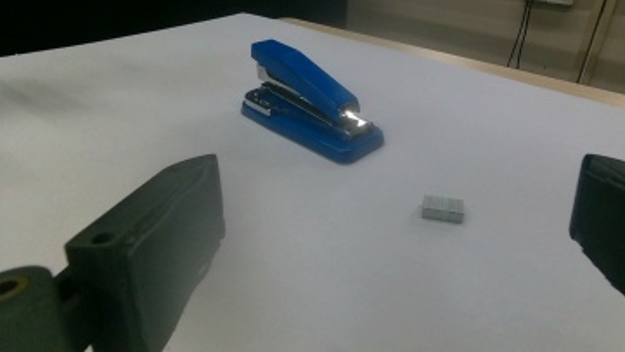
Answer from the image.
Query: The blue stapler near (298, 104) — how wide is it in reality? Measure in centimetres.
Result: 5.6 centimetres
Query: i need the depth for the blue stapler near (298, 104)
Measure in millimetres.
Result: 299 millimetres
